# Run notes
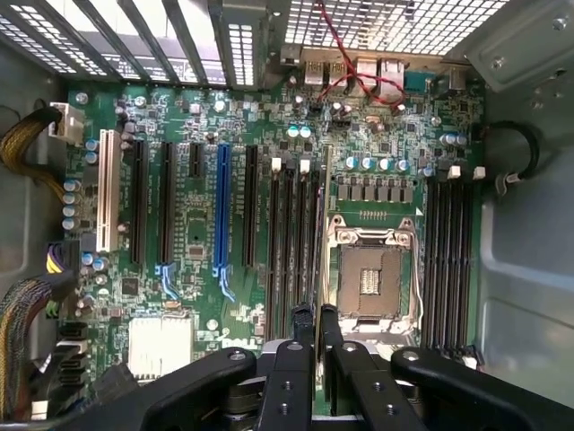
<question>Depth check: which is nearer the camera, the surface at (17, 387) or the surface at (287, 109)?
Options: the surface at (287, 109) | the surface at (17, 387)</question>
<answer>the surface at (17, 387)</answer>
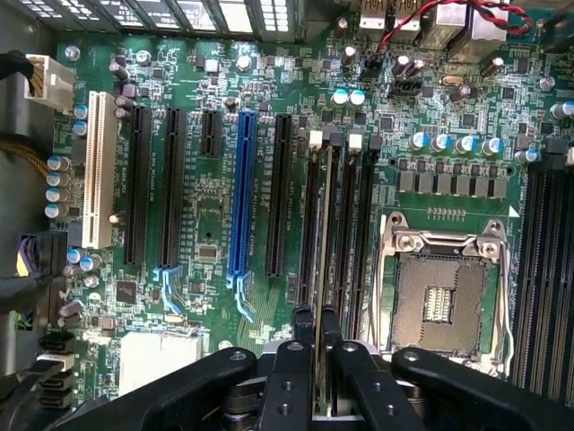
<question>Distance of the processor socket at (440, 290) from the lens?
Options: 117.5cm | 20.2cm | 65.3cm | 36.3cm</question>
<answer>20.2cm</answer>
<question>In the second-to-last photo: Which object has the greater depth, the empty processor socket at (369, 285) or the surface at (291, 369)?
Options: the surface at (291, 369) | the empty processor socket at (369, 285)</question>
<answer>the empty processor socket at (369, 285)</answer>
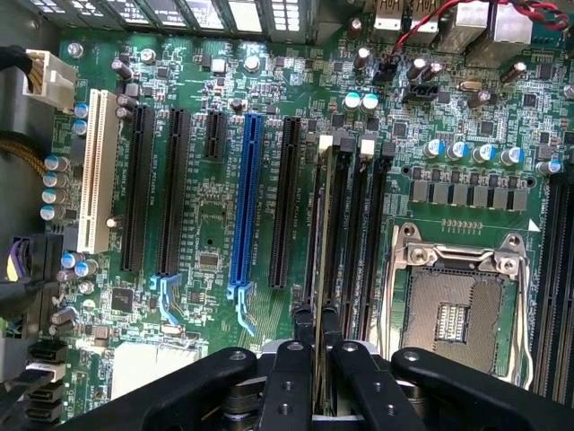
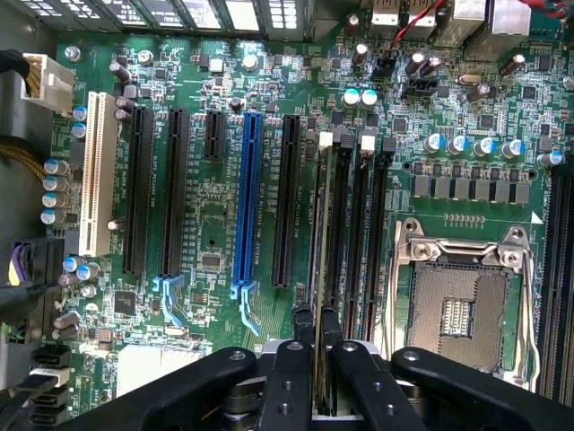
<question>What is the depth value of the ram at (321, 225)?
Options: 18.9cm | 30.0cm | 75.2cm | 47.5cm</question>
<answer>18.9cm</answer>
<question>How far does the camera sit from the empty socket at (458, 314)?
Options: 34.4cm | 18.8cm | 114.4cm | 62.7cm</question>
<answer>18.8cm</answer>
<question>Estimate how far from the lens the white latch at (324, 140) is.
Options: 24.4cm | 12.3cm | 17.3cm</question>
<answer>17.3cm</answer>
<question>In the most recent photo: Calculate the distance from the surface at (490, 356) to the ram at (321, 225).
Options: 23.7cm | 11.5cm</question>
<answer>11.5cm</answer>
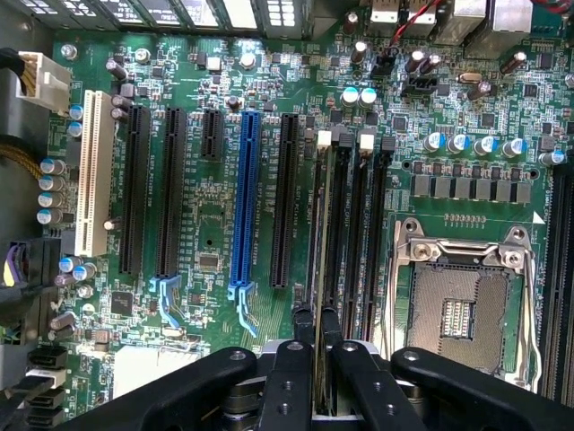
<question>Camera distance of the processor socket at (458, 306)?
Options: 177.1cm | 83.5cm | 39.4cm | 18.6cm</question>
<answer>18.6cm</answer>
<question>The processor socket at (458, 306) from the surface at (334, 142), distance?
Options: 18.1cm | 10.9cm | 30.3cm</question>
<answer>10.9cm</answer>
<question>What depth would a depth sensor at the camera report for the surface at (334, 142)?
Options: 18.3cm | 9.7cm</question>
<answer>18.3cm</answer>
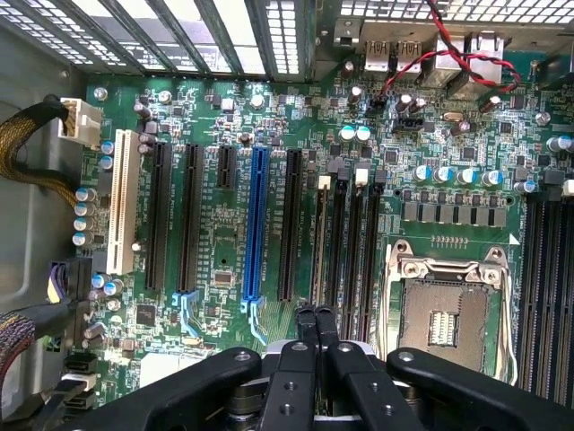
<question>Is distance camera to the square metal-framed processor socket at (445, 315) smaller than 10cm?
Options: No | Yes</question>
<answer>No</answer>
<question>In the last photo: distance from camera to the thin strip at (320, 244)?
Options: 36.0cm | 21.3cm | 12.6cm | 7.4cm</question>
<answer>21.3cm</answer>
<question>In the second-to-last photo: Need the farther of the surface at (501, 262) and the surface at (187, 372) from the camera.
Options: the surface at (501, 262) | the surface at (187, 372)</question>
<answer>the surface at (501, 262)</answer>
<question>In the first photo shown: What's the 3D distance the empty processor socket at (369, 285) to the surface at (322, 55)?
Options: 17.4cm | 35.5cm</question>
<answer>17.4cm</answer>
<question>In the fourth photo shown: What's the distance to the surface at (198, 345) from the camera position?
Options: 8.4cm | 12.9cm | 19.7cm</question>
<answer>19.7cm</answer>
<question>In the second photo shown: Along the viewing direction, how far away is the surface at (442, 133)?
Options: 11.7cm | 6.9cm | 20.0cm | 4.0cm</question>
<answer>20.0cm</answer>
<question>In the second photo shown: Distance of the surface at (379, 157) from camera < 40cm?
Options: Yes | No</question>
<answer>Yes</answer>
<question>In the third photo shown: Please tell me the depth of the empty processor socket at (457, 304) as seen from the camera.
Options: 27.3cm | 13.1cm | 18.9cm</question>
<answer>18.9cm</answer>
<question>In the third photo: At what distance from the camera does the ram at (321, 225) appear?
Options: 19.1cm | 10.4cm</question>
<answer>19.1cm</answer>
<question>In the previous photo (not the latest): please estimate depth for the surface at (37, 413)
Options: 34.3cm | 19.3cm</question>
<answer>19.3cm</answer>
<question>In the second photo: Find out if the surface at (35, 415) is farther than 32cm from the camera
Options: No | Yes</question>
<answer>No</answer>
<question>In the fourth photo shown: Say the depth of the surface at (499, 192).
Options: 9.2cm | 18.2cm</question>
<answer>18.2cm</answer>
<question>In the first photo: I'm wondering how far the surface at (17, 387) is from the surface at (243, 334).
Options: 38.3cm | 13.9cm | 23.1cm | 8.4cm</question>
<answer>13.9cm</answer>
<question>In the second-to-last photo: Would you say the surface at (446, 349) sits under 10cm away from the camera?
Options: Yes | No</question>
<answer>No</answer>
